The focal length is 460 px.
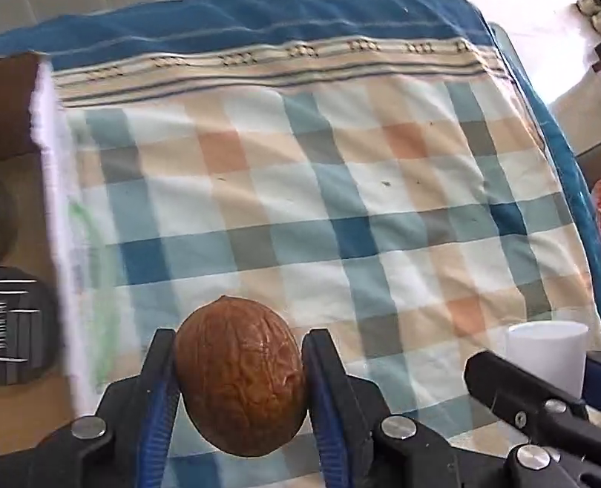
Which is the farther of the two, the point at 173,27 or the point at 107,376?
the point at 173,27

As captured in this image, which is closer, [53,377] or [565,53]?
[53,377]

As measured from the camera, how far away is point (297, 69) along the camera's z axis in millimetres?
336

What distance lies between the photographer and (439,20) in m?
0.37

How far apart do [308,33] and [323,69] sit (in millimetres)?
34

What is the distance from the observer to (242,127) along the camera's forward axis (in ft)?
1.05

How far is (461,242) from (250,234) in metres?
0.16

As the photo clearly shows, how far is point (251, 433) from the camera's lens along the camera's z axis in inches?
3.84

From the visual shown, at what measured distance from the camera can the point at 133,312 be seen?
0.28 m

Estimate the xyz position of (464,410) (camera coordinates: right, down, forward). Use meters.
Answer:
(0.125, 0.124, 0.310)

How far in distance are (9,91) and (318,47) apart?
233mm

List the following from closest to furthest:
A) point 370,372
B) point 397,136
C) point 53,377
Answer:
point 53,377 → point 370,372 → point 397,136

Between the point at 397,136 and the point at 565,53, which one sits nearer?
the point at 397,136

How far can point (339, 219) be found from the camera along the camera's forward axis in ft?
1.06

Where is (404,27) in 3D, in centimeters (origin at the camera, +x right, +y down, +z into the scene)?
(9.5, -18.6, 36.0)

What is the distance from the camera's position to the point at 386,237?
0.33m

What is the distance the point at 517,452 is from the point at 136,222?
0.891 feet

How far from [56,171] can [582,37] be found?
2245 millimetres

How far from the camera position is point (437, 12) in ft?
1.23

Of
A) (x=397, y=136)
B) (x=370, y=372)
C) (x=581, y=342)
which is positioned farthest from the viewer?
(x=397, y=136)

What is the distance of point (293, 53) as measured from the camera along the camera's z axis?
1.103 ft

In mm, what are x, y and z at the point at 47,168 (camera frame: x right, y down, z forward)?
(-115, -34, 182)

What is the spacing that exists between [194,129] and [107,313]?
0.469ft
